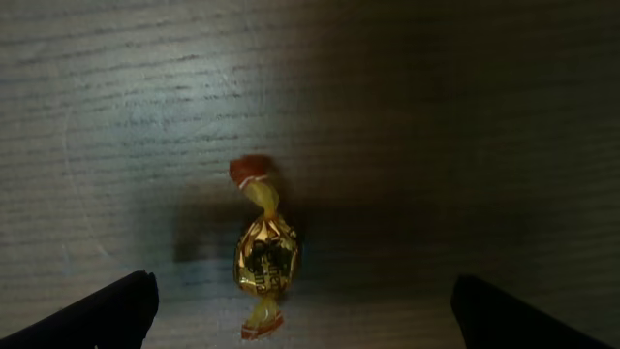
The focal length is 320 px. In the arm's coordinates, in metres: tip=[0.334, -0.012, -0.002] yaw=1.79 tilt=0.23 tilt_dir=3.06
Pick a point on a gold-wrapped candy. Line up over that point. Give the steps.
Gold-wrapped candy: pixel (267, 246)
Going straight down, the gripper lands at: (306, 250)
Offset right in the image ~ -0.012 m
Offset up in the image ~ 0.009 m
Image right, in the arm's axes = (cos(yaw), sin(yaw)) = (cos(1.79), sin(1.79)) = (-0.217, 0.976)
Image up, in the arm's axes = (-sin(yaw), cos(yaw)) = (-0.976, -0.217)
Move = offset right * image right + offset up * image up = -0.012 * (-0.217, 0.976) + 0.009 * (-0.976, -0.217) = (-0.006, -0.014) m
New position = tip + move = (0.334, -0.012) + (-0.006, -0.014) = (0.328, -0.026) m
Length of the move = sqrt((-0.006)**2 + (-0.014)**2) = 0.015 m
Lined up before the move (within 0.02 m)? 0.015 < 0.02, so yes
